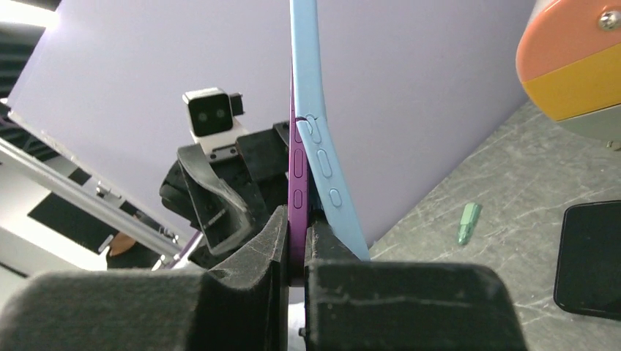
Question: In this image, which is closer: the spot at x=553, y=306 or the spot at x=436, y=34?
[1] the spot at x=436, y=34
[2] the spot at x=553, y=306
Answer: [2]

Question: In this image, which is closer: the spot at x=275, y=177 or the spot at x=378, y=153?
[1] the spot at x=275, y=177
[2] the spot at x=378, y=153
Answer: [1]

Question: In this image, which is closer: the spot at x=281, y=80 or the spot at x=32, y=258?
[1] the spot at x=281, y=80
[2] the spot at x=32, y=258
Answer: [1]

